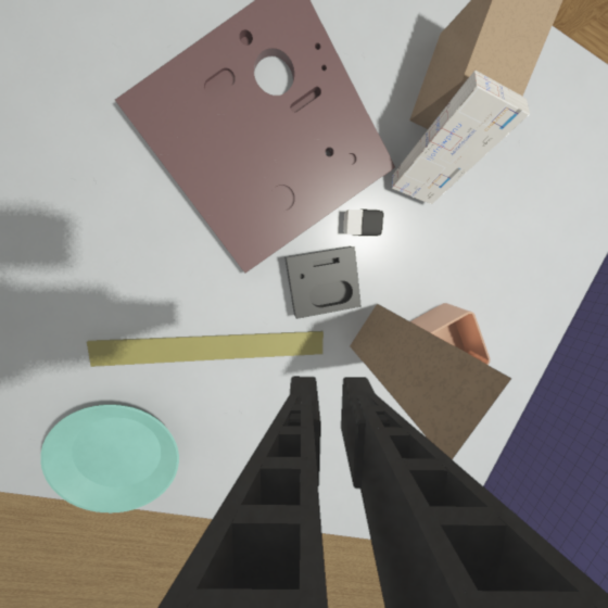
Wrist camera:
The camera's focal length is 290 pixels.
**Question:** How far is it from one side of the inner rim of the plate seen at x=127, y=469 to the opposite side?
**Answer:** 12.7 centimeters.

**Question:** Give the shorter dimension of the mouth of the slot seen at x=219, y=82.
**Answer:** 1.4 centimeters.

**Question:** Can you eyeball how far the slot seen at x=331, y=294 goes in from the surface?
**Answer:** 1.2 centimeters.

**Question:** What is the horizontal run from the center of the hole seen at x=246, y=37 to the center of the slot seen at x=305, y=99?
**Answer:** 6.5 centimeters.

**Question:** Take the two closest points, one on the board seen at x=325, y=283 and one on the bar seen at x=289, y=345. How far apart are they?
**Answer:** 2.0 centimeters.

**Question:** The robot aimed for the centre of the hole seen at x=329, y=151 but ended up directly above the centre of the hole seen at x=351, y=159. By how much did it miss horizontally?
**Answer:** 2.2 centimeters.

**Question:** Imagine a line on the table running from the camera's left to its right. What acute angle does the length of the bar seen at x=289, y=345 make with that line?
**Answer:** 1°.

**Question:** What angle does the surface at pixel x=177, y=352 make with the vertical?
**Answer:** 90°.

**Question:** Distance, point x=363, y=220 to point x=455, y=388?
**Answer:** 17.4 centimeters.

